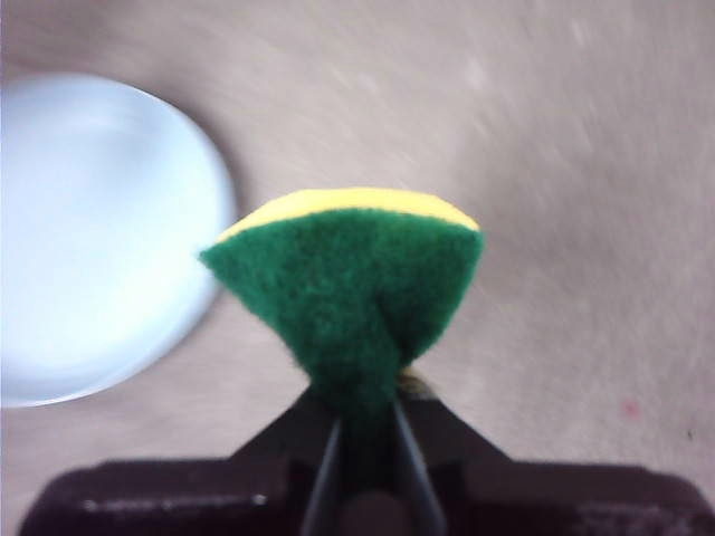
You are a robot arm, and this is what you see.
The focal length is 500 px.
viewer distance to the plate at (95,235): 31.2 centimetres
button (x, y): no button in this image
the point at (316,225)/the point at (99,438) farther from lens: the point at (99,438)
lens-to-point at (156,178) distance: 32.0 centimetres
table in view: true
